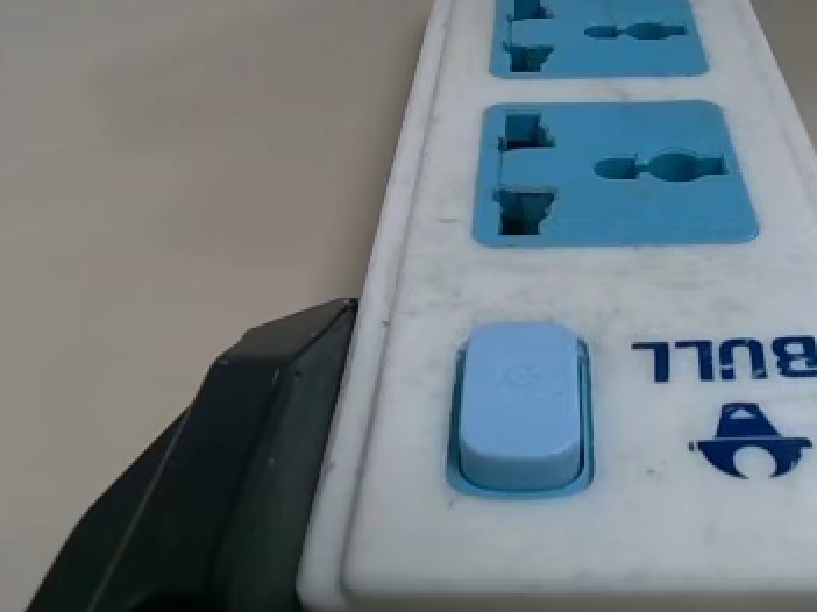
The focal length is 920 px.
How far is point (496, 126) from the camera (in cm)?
13.1
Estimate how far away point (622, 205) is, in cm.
11.2
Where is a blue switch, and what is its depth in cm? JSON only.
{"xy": [522, 427], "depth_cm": 7.8}
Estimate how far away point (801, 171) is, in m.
0.119
